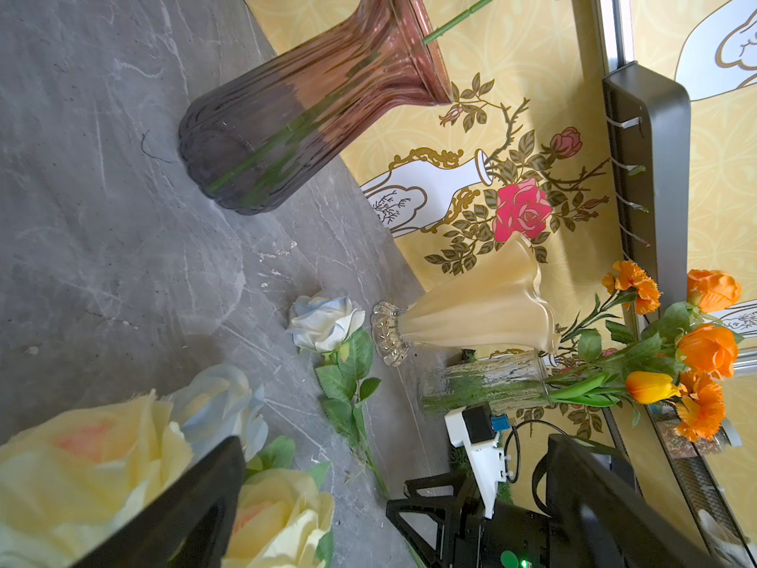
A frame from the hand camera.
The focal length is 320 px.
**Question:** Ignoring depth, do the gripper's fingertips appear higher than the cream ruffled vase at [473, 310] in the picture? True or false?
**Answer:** false

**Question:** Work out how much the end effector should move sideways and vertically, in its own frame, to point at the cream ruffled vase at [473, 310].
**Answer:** 0.096 metres right / 0.120 metres down

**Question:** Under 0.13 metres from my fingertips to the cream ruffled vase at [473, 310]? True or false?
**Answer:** false

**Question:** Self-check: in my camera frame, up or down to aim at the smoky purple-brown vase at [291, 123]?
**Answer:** up

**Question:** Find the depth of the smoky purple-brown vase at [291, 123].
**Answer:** 0.238 metres

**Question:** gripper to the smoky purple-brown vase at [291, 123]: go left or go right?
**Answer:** left

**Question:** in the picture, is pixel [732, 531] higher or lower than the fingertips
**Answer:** lower

